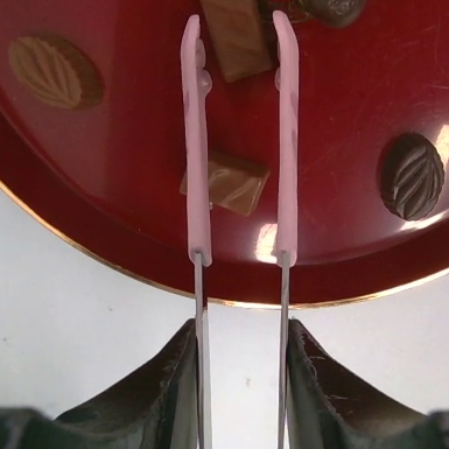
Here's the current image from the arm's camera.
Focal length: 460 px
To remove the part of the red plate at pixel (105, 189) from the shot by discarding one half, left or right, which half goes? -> Left.
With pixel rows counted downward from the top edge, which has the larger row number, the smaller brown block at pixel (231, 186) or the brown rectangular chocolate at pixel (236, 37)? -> The smaller brown block.
